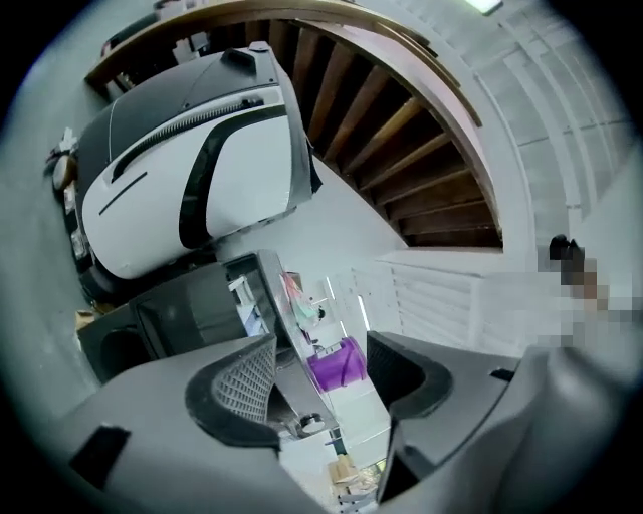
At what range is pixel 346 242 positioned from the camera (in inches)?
68.07

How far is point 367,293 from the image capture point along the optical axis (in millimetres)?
3595

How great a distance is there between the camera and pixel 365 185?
59.22 inches

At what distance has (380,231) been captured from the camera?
1.830 m

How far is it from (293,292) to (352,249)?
129.0 centimetres

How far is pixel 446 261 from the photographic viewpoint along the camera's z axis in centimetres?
128.3

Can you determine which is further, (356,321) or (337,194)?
(356,321)

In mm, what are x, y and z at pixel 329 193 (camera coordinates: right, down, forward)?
(104, -725, 1604)

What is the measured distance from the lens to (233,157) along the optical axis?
0.320 metres

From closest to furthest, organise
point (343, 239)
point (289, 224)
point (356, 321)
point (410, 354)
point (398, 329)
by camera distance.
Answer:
point (410, 354)
point (289, 224)
point (343, 239)
point (398, 329)
point (356, 321)

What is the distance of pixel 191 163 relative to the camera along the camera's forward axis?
0.277 metres

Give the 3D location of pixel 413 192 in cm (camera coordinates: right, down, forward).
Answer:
(86.2, -61.1, 120.4)

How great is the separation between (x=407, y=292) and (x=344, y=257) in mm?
1443

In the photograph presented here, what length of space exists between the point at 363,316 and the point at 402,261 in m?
2.614

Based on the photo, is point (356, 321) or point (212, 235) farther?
point (356, 321)

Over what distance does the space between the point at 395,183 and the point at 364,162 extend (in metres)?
0.381

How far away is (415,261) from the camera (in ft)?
5.622
